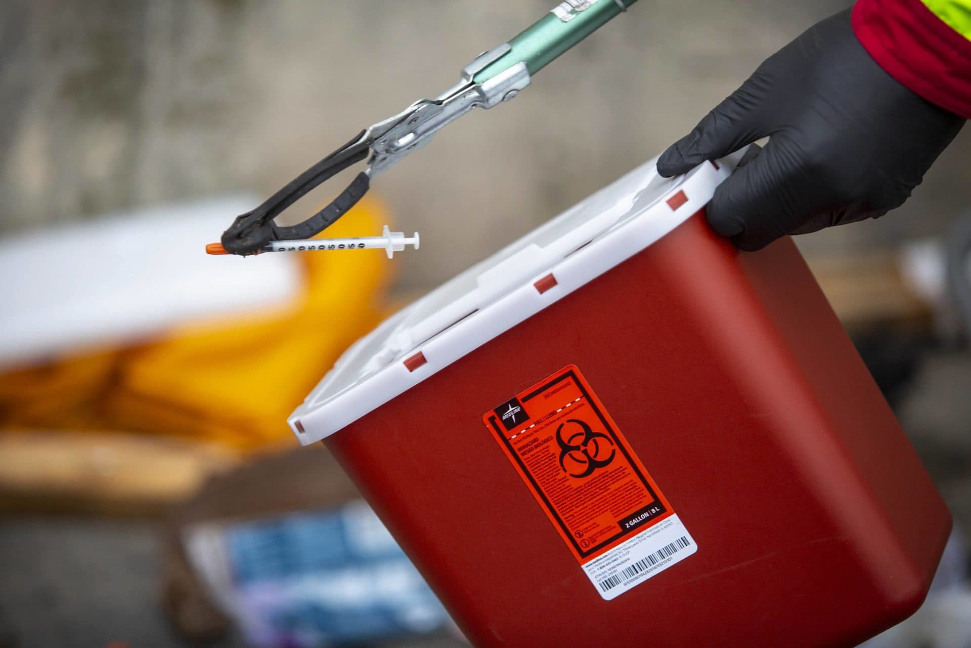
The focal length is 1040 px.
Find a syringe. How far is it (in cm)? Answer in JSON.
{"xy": [334, 243], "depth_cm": 52.0}
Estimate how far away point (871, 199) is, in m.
0.493
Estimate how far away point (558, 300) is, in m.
0.482
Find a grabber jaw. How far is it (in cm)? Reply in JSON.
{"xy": [382, 155], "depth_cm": 53.4}
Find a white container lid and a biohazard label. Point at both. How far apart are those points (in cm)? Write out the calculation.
White container lid: at (506, 291), depth ≈ 50.7 cm
Biohazard label: at (589, 482), depth ≈ 50.0 cm
Difference in the image plane ≈ 10.0 cm
Depth difference = 50.7 - 50.0 = 0.7 cm
Straight-line distance = √(difference in the image plane² + depth difference²) = √(10.0² + 0.7²) = 10.0 cm
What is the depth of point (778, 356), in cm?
48.3
